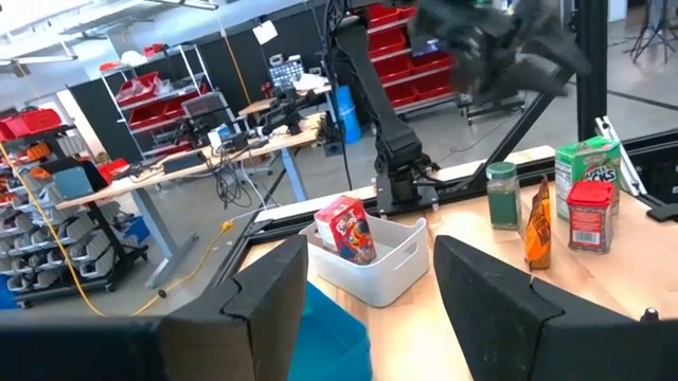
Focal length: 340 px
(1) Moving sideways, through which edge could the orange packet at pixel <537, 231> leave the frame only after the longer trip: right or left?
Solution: left
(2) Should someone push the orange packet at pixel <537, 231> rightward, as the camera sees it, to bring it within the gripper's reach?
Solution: no
